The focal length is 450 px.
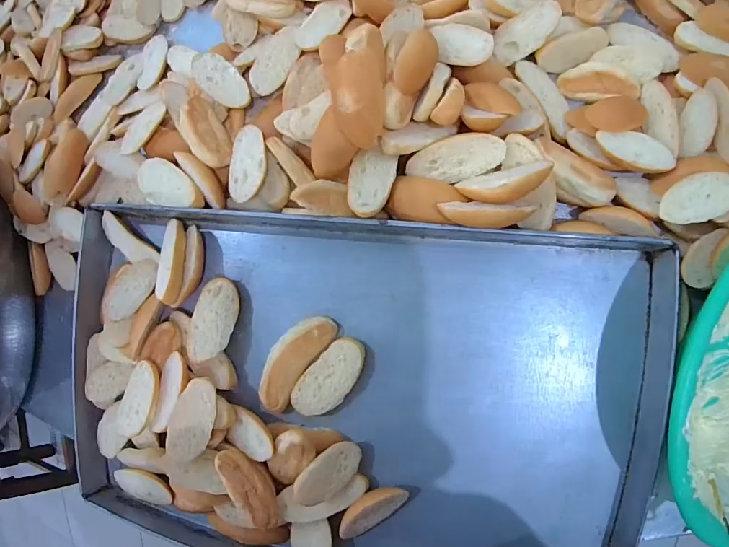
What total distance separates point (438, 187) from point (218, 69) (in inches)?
10.50

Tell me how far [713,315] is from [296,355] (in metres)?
0.361

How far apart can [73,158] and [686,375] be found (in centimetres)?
67.4

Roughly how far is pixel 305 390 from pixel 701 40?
549mm

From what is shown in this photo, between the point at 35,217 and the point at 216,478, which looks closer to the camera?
the point at 216,478

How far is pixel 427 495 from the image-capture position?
0.401 metres

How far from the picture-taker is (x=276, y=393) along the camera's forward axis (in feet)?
1.360

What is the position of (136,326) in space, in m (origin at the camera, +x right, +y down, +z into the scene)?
(-0.236, 0.059, 0.415)

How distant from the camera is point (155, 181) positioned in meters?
0.429

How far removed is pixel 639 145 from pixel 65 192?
650 millimetres

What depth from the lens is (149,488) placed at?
42.7 cm

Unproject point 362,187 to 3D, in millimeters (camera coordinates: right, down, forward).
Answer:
(-2, -73, 373)

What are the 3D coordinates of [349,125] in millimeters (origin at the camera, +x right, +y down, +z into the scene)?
(-14, -119, 345)

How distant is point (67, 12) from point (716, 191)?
0.839 meters

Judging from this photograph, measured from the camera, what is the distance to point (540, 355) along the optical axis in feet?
1.267

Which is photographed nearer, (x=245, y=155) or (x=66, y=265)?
(x=245, y=155)

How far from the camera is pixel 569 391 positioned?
0.380m

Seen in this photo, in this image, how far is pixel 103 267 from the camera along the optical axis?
1.531 feet

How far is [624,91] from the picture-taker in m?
0.361

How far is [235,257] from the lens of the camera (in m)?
0.443
